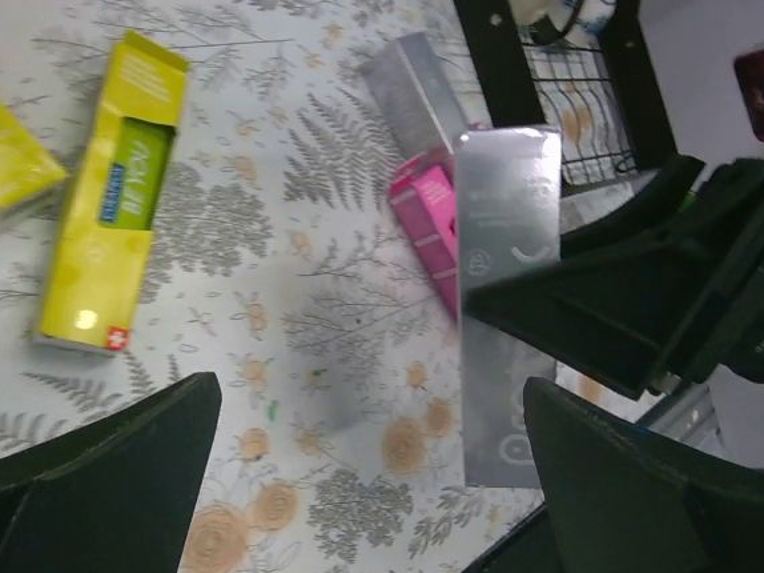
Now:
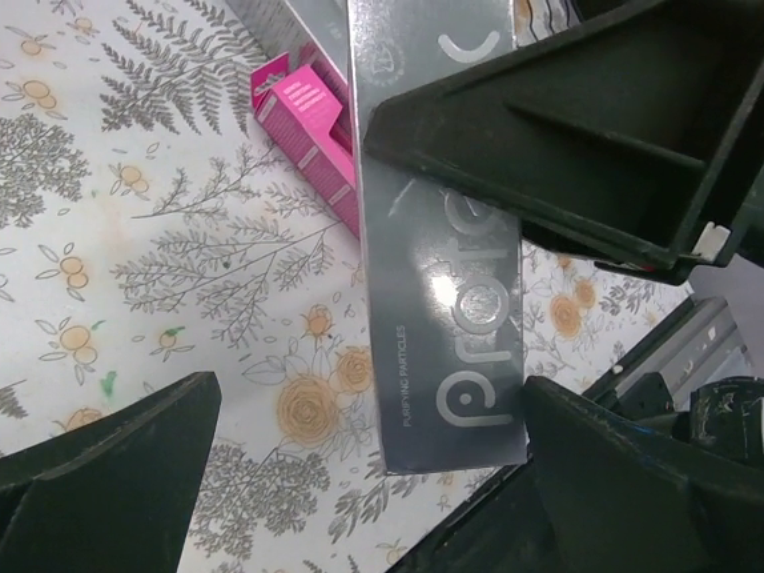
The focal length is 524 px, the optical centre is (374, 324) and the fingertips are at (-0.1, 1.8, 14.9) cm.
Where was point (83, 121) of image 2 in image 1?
[271, 192]
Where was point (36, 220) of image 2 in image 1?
[235, 271]
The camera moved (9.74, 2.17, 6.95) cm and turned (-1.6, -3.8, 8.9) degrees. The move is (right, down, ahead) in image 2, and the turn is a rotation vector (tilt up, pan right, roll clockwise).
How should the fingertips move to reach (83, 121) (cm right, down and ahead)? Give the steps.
Same point in image 1: (271, 192)
Lens distortion: small
Without the rotation = (271, 192) rotated by (1.6, 3.8, -8.9) degrees = (286, 193)
Shift in x = 286 − 83 = 203 px
Pixels from centre = 286 − 374 = -88 px
Depth = (focal length × move right − pixels from centre × move ahead) ÷ shift = (524 × 9.74 − (-88) × 6.95) ÷ 203 = (5103.76 − (-611.6)) ÷ 203 = 5715.36 ÷ 203 = 28.2 cm
Right of the camera ≈ -15.9 cm
Down from the camera ≈ -11.0 cm
Offset = (right, down, depth) − fingertips = (-15.9, -11.0, 28.2) − (-0.1, 1.8, 14.9) = (-15.8, -12.8, 13.3) cm
Is that point where the fingertips would close? no
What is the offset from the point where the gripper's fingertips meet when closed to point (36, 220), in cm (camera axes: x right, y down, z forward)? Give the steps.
Same point in image 1: (235, 271)
Lens distortion: small
Without the rotation = (235, 271) rotated by (1.6, 3.8, -8.9) degrees = (264, 276)
Shift in x = 264 − 36 = 228 px
Pixels from centre = 264 − 374 = -110 px
Depth = (focal length × move right − pixels from centre × move ahead) ÷ shift = (524 × 9.74 − (-110) × 6.95) ÷ 228 = (5103.76 − (-764.5)) ÷ 228 = 5868.26 ÷ 228 = 25.7 cm
Right of the camera ≈ -16.8 cm
Down from the camera ≈ -5.2 cm
Offset = (right, down, depth) − fingertips = (-16.8, -5.2, 25.7) − (-0.1, 1.8, 14.9) = (-16.7, -7.0, 10.8) cm
Is that point where the fingertips would close? no
